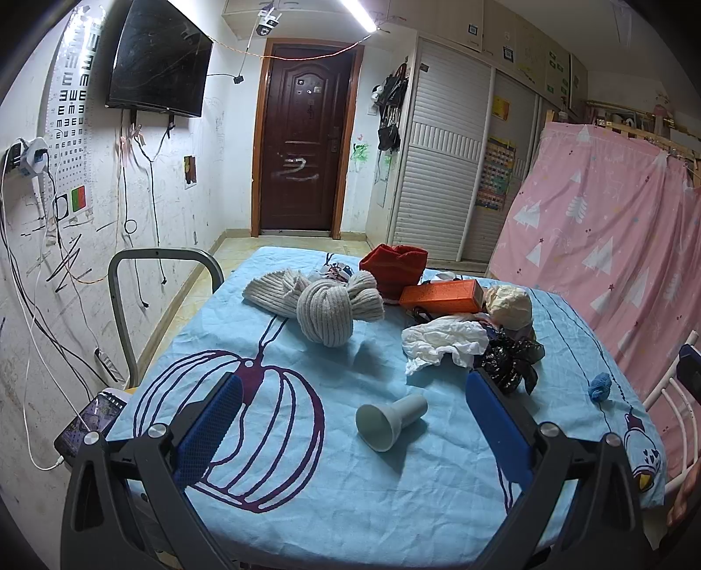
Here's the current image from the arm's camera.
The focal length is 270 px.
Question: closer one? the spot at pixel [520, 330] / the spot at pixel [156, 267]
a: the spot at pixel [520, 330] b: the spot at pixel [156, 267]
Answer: a: the spot at pixel [520, 330]

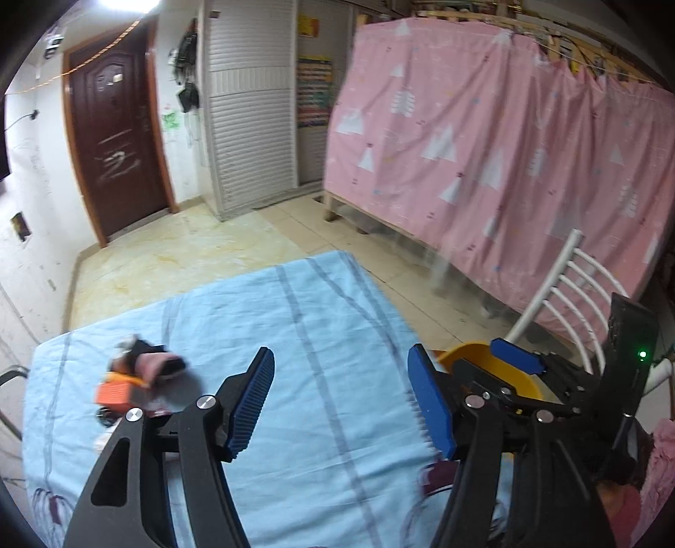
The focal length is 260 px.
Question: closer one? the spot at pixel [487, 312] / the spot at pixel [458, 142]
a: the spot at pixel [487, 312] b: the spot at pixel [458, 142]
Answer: b: the spot at pixel [458, 142]

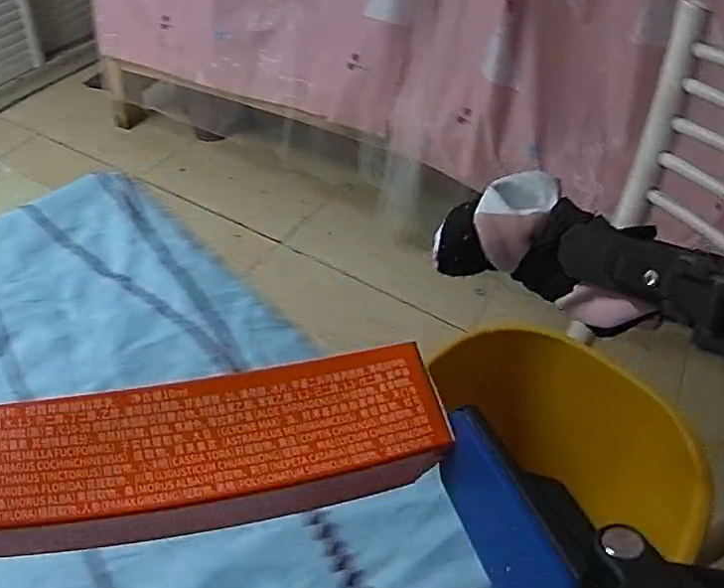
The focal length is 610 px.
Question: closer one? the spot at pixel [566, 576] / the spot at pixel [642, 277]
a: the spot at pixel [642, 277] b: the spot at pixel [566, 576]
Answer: b: the spot at pixel [566, 576]

